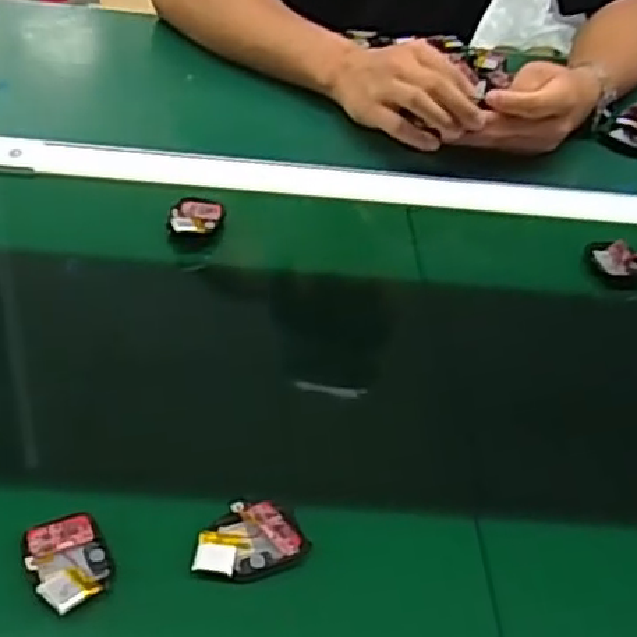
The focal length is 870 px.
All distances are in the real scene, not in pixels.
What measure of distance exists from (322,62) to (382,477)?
68.2 centimetres

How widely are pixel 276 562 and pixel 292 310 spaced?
82.2 cm

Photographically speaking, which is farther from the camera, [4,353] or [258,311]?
[258,311]

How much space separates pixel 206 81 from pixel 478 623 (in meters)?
0.584

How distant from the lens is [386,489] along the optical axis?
1286mm

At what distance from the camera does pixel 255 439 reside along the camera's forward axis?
1200 millimetres

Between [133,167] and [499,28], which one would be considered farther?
[499,28]

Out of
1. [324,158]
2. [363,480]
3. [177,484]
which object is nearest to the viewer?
[324,158]

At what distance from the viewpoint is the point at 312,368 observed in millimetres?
1283

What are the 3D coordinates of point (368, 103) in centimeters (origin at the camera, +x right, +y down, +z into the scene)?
(4.2, -18.2, 74.9)

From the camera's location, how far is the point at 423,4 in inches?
39.92

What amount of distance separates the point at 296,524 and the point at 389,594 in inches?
2.30

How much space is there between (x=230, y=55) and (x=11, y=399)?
0.400 metres

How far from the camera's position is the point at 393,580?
1.443 feet

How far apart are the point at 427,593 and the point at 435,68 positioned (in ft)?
1.439

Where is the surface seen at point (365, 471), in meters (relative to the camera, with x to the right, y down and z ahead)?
(0.069, 0.225, 1.277)

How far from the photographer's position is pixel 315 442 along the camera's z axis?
4.117 ft

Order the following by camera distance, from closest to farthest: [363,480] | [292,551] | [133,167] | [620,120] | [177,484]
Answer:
[292,551]
[133,167]
[620,120]
[177,484]
[363,480]

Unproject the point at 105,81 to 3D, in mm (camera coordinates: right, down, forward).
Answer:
(-416, -461, 1704)

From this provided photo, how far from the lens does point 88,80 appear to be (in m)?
1.715

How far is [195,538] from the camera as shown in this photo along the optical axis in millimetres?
427

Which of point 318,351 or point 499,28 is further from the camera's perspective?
point 499,28

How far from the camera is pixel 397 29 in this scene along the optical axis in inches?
40.59
